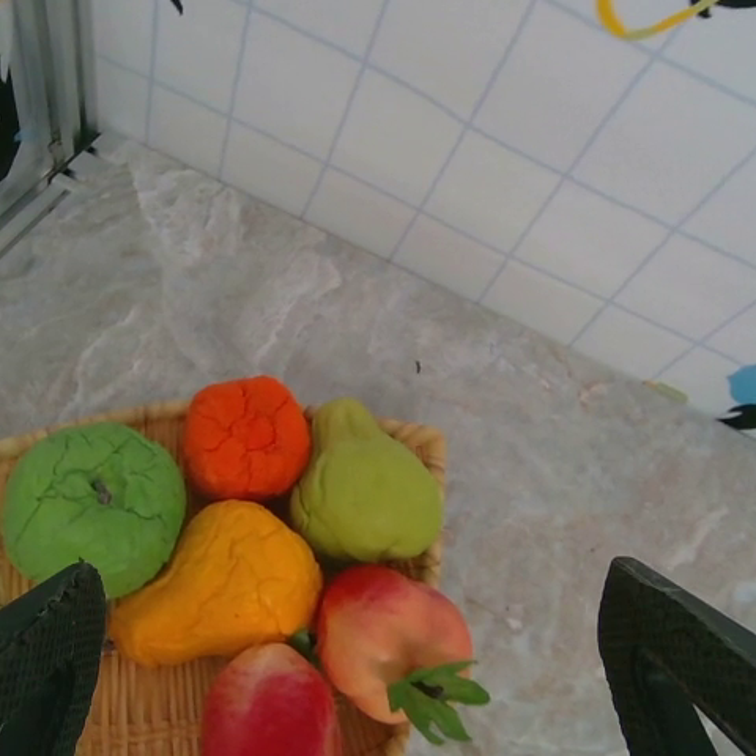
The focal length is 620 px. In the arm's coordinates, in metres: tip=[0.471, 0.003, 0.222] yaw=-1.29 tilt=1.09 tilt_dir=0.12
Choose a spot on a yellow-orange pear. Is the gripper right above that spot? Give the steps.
Yellow-orange pear: at (216, 581)
Going straight down, the gripper lands at: (231, 700)
Offset right in the image ~ -0.008 m
Offset up in the image ~ 0.042 m
Image right, in the arm's axes = (cos(yaw), sin(yaw)) = (cos(-1.29), sin(-1.29)) = (0.277, -0.961)
Image up, in the arm's axes = (-sin(yaw), cos(yaw)) = (0.961, 0.277)
Move = offset right * image right + offset up * image up = -0.008 * (0.277, -0.961) + 0.042 * (0.961, 0.277) = (0.038, 0.019) m
New position = tip + move = (0.471, 0.003) + (0.038, 0.019) = (0.509, 0.022) m
Distance to move = sqrt(0.038**2 + 0.019**2) = 0.042 m
Lined up (within 0.02 m)? 0.042 >= 0.02, so no
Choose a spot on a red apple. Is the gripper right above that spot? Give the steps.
Red apple: at (386, 632)
Going straight down, the gripper lands at: (231, 700)
Offset right in the image ~ 0.051 m
Offset up in the image ~ 0.022 m
Image right, in the arm's axes = (cos(yaw), sin(yaw)) = (cos(-1.29), sin(-1.29)) = (0.277, -0.961)
Image up, in the arm's axes = (-sin(yaw), cos(yaw)) = (0.961, 0.277)
Move = offset right * image right + offset up * image up = 0.051 * (0.277, -0.961) + 0.022 * (0.961, 0.277) = (0.035, -0.043) m
New position = tip + move = (0.471, 0.003) + (0.035, -0.043) = (0.506, -0.040) m
Distance to move = sqrt(0.035**2 + (-0.043)**2) = 0.055 m
Lined up (within 0.02 m)? 0.055 >= 0.02, so no
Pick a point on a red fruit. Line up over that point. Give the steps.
Red fruit: at (270, 706)
Going straight down, the gripper lands at: (231, 700)
Offset right in the image ~ 0.013 m
Offset up in the image ~ -0.003 m
Image right, in the arm's axes = (cos(yaw), sin(yaw)) = (cos(-1.29), sin(-1.29)) = (0.277, -0.961)
Image up, in the arm's axes = (-sin(yaw), cos(yaw)) = (0.961, 0.277)
Move = offset right * image right + offset up * image up = 0.013 * (0.277, -0.961) + (-0.003) * (0.961, 0.277) = (0.001, -0.013) m
New position = tip + move = (0.471, 0.003) + (0.001, -0.013) = (0.472, -0.010) m
Distance to move = sqrt(0.001**2 + (-0.013)**2) = 0.013 m
Lined up before the move (within 0.02 m)? 0.013 < 0.02, so yes
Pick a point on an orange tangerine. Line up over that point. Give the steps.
Orange tangerine: at (248, 437)
Going straight down, the gripper lands at: (231, 700)
Offset right in the image ~ -0.002 m
Offset up in the image ~ 0.107 m
Image right, in the arm's axes = (cos(yaw), sin(yaw)) = (cos(-1.29), sin(-1.29)) = (0.277, -0.961)
Image up, in the arm's axes = (-sin(yaw), cos(yaw)) = (0.961, 0.277)
Move = offset right * image right + offset up * image up = -0.002 * (0.277, -0.961) + 0.107 * (0.961, 0.277) = (0.102, 0.032) m
New position = tip + move = (0.471, 0.003) + (0.102, 0.032) = (0.573, 0.035) m
Distance to move = sqrt(0.102**2 + 0.032**2) = 0.107 m
Lined up before the move (within 0.02 m)? 0.107 >= 0.02, so no
